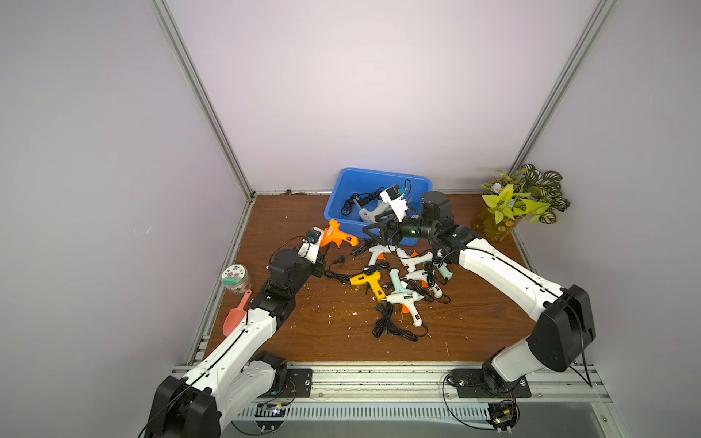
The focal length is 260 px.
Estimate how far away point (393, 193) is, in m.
0.667
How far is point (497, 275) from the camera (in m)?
0.507
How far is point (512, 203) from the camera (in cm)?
91.8
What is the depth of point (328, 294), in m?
0.934
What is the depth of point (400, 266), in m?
0.995
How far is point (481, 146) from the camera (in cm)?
107.4
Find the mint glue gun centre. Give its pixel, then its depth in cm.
(398, 287), 91.3 cm
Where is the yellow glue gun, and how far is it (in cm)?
(373, 278), 94.2 cm
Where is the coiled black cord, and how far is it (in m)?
(386, 308), 0.870 m
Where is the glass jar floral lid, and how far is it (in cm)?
(236, 277), 88.1 cm
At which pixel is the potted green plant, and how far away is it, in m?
(514, 198), 0.955 m
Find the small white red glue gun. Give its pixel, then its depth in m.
(421, 276), 0.941 m
